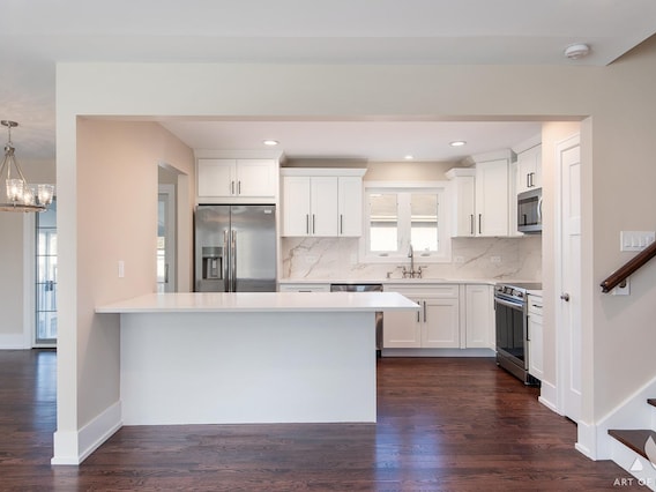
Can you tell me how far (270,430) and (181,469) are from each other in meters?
0.68

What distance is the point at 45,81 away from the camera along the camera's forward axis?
2959mm

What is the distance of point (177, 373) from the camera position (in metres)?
3.19

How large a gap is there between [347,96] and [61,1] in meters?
1.50

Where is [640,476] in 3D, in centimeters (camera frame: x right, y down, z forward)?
(167, 123, 241)

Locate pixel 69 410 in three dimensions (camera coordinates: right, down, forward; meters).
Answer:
(-1.52, 0.97, 2.65)

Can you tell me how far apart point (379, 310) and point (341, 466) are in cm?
93

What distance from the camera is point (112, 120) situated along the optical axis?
2.93m

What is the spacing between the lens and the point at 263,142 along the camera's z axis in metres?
4.55

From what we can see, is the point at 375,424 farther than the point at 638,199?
Yes

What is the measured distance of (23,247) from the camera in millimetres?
5461

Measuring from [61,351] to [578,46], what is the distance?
338 centimetres

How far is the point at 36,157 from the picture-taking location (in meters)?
5.30

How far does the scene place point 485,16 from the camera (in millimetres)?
2193

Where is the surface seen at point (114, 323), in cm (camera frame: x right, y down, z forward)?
(-147, 54, 310)

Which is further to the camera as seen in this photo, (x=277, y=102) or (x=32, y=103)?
(x=32, y=103)

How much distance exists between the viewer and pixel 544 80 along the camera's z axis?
2691 millimetres

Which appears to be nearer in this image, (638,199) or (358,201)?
(638,199)

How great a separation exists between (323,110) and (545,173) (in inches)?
75.4

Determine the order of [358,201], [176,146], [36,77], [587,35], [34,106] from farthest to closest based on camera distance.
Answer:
[358,201] > [176,146] > [34,106] > [36,77] > [587,35]

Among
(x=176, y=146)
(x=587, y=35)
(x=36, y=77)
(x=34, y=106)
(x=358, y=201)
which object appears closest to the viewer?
(x=587, y=35)

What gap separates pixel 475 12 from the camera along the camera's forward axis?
2.15 m

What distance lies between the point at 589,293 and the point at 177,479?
2.59 meters
